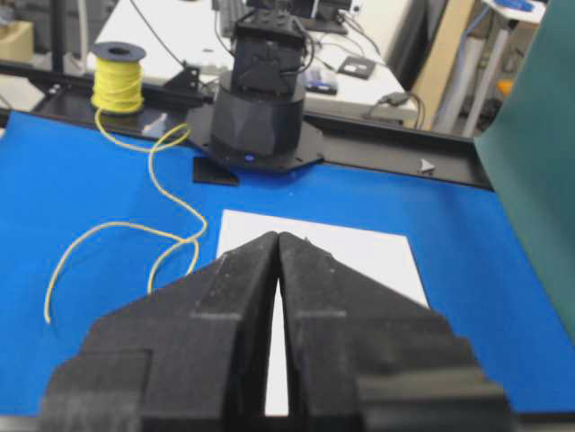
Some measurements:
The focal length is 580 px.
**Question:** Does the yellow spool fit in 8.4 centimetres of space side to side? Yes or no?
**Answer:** yes

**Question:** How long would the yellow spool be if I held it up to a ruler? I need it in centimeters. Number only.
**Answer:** 10.6

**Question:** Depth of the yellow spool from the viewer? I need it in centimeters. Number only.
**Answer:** 80.4

